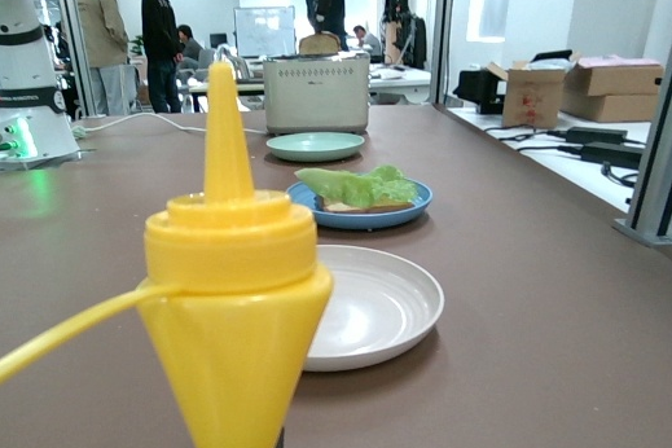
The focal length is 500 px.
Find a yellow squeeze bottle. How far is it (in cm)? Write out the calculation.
Position in the image: (231, 244)
Edges: (154, 345), (330, 290)
Apparent span = sqrt((330 - 154)**2 + (345 - 290)**2) = 184 px
True span ~ 3.9 cm
Depth = focal length * true span / apparent span = 500 * 3.9 / 184 = 10.6 cm
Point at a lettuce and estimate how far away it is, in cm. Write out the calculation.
Position in the image: (378, 187)
Edges: (310, 189), (415, 184)
Apparent span = sqrt((415 - 310)**2 + (189 - 184)**2) = 105 px
True span ~ 14.4 cm
Depth = focal length * true span / apparent span = 500 * 14.4 / 105 = 68.6 cm
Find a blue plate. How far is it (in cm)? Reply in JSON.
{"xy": [301, 193], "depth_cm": 70.3}
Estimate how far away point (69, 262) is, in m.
0.566
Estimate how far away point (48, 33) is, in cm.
105.3
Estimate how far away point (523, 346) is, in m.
0.384
